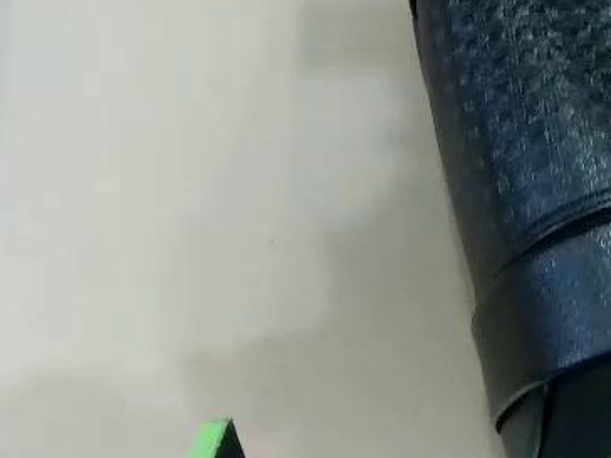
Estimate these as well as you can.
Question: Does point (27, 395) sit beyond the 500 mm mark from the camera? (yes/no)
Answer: no

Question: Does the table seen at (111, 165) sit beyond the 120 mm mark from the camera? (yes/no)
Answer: yes

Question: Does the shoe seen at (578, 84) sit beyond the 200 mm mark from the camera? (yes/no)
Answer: no

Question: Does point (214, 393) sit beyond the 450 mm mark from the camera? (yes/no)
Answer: no

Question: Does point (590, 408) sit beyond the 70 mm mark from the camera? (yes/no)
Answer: yes

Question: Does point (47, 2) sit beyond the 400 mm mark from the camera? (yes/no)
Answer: no

